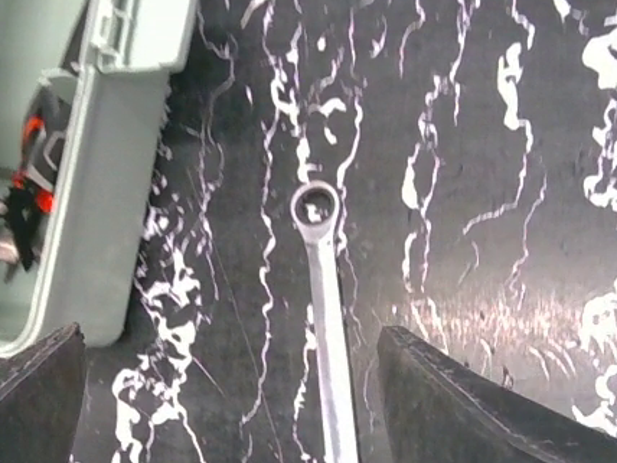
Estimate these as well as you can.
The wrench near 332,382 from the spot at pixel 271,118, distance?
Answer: 18.1 centimeters
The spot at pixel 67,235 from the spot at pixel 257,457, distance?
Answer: 17.5 centimeters
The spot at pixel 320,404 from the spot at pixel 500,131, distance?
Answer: 19.3 centimeters
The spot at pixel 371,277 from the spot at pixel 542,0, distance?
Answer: 19.5 centimeters
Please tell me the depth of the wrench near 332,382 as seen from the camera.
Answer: 36.8 centimeters
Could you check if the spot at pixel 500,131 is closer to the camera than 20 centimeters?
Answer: No
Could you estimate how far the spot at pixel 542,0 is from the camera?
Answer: 39.7 centimeters
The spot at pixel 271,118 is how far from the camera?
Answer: 43.0 centimeters
